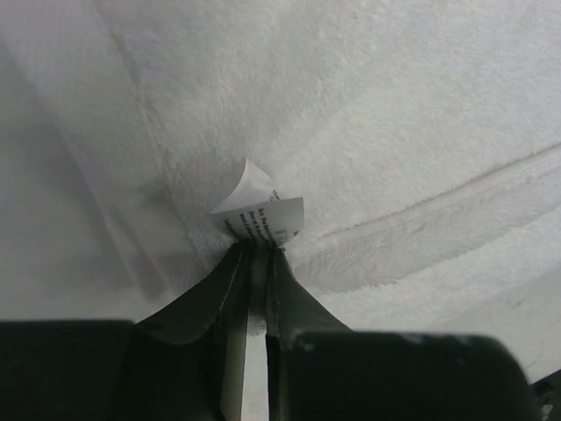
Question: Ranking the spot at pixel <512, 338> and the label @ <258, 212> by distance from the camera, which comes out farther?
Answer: The spot at pixel <512, 338>

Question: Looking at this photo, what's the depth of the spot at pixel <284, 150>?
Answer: About 13.5 centimeters

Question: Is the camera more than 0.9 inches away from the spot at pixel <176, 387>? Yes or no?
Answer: Yes

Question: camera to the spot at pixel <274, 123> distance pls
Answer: About 12.8 centimeters

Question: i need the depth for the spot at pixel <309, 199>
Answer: About 14.9 centimeters

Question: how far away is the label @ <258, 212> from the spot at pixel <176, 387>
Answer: About 8.8 centimeters

